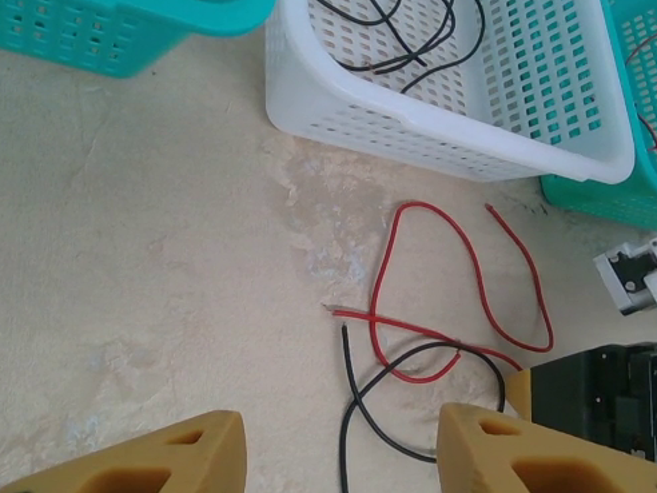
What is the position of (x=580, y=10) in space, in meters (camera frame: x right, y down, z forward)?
(0.190, -0.178, 0.385)

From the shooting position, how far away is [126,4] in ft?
0.592

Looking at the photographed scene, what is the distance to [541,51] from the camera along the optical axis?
0.401 meters

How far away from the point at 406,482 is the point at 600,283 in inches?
10.95

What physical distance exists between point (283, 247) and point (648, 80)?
1.697ft

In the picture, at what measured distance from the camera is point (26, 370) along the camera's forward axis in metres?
0.225

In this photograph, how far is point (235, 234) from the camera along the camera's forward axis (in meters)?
0.295

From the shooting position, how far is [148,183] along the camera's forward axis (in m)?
0.276

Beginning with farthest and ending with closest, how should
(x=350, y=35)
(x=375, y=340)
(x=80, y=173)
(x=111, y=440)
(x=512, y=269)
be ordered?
(x=512, y=269)
(x=350, y=35)
(x=375, y=340)
(x=80, y=173)
(x=111, y=440)

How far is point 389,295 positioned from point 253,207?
10.6cm

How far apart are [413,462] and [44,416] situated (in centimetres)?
20.3

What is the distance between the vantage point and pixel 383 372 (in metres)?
0.306

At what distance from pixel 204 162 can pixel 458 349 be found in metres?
0.207

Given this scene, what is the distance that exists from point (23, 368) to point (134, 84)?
15.7cm

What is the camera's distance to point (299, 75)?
0.815 feet

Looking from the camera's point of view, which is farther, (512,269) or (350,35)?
(512,269)

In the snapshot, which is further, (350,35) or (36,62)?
(350,35)

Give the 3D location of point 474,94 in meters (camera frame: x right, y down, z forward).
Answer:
(0.123, -0.128, 0.433)

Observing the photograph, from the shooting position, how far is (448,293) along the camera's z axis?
366 mm

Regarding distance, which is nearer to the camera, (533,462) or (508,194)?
(533,462)

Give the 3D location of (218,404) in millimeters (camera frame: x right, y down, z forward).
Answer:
(-55, 79, 263)

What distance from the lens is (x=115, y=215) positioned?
26.3 cm

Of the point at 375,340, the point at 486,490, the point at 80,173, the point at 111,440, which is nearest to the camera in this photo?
the point at 486,490
